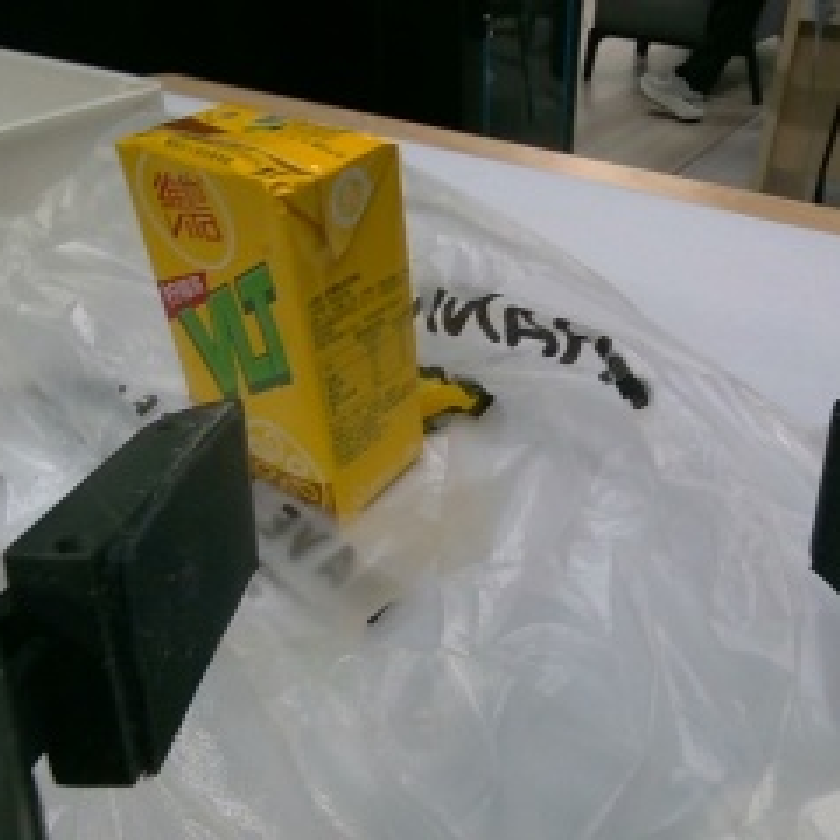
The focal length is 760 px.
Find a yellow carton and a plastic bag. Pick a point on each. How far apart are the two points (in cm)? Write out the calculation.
Yellow carton: at (278, 299), depth: about 19.1 cm
Plastic bag: at (593, 579), depth: about 21.0 cm
Offset across the image: about 11.0 cm
Depth offset = 21.0 - 19.1 = 1.9 cm
Straight-line distance = sqrt(offset across the image^2 + depth offset^2) = sqrt(11.0^2 + 1.9^2) = 11.2 cm
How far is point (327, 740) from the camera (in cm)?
17.4
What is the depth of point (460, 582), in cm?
21.1
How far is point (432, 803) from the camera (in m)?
0.163
